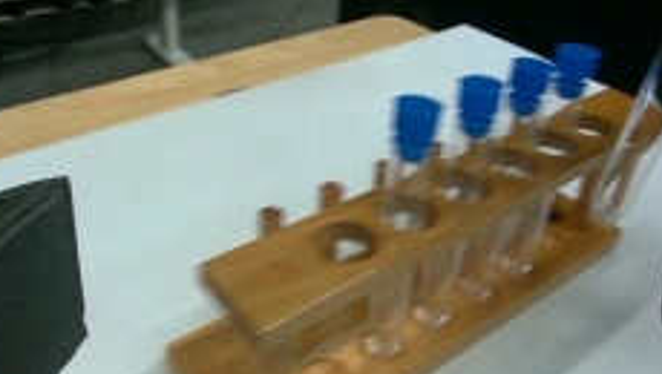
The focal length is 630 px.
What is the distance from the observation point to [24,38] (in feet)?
6.357

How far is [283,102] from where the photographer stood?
18.18 inches

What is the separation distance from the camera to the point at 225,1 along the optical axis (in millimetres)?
2327

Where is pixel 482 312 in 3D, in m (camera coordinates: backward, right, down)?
(-0.287, 0.069, 0.057)

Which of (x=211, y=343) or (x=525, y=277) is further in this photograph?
(x=525, y=277)

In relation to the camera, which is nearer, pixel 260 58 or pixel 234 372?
pixel 234 372

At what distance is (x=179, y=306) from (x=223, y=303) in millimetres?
111

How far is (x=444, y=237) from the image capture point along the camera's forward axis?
0.219m

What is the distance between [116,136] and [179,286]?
14.8cm

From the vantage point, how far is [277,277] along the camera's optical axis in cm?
19.3

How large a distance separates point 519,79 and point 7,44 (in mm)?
2020

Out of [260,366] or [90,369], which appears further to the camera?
[90,369]

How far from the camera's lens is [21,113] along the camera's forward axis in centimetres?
45.6

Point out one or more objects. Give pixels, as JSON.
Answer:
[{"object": "brown wooden rack", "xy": [410, 283]}]

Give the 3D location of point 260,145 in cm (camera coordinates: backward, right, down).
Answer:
(-41.3, -4.7, -2.8)

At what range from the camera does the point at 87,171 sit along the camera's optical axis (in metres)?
0.372

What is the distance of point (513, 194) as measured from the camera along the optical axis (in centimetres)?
24.1

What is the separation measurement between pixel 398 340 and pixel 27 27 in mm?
2114
